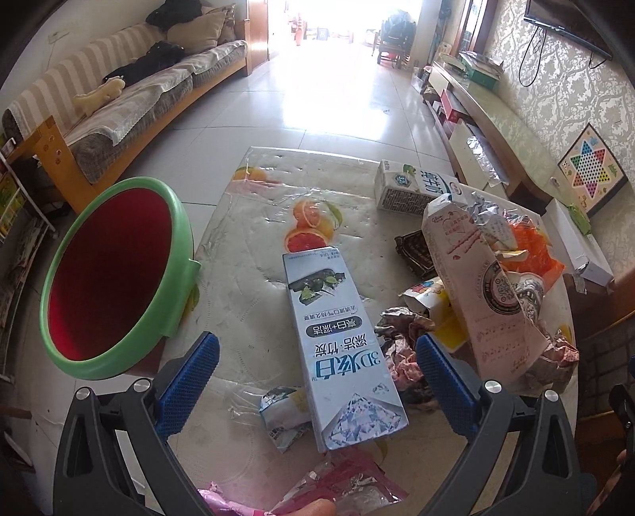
For the table near (253,206) and the toothpaste box near (341,349), how much farther from the camera is the first (centimetres)? Leave out the unit.
=> 12.4
Which would the camera see as farther away: the green bin near (114,274) or point (343,416)?
=> green bin near (114,274)
Looking at this photo, what's the depth of point (257,212) (centimetres)? Leave out the unit.
=> 26.1
Of point (312,443) and point (303,204), which lies nearer to the camera?
=> point (312,443)
What's the camera's distance to point (235,407) (centimetres)? Leave out the unit.
=> 16.6
